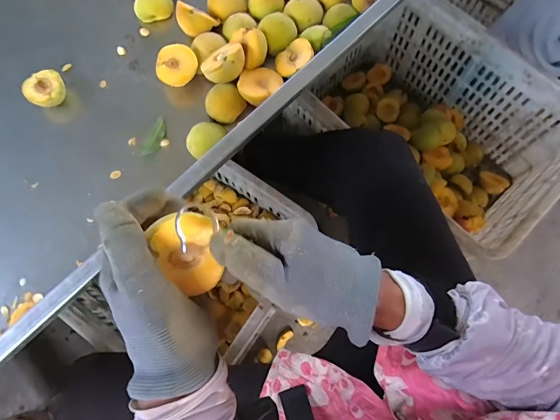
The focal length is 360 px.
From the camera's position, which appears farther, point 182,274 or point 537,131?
point 537,131

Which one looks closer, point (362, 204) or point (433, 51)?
point (362, 204)

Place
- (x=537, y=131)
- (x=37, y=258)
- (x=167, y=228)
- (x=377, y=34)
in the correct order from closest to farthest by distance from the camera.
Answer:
(x=167, y=228)
(x=37, y=258)
(x=537, y=131)
(x=377, y=34)

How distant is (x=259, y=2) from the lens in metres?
0.547

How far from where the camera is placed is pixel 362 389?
0.397 meters

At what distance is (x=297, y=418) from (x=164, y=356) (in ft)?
0.822

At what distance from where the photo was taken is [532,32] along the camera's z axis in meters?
0.604

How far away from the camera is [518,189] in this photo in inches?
31.29

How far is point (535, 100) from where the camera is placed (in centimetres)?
71.6

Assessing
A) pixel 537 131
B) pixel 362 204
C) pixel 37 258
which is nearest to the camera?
pixel 37 258

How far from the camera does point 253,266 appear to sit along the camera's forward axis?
25.0cm

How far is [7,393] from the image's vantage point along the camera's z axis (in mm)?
790

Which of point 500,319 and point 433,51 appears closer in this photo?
point 500,319

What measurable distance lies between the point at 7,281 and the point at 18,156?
0.176 meters

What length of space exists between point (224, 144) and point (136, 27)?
0.933 ft

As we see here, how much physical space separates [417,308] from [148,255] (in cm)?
19.3

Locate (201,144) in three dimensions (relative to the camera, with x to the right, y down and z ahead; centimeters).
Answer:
(-10.8, -9.0, 49.7)

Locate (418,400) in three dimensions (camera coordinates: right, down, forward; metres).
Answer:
(0.140, 0.191, 0.363)

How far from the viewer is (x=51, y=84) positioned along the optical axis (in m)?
0.512

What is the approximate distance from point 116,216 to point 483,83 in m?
0.816

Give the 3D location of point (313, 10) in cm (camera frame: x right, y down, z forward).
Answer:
(5.1, -30.1, 54.4)

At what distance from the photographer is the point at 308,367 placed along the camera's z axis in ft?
1.454

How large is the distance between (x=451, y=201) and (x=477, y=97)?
0.802 feet
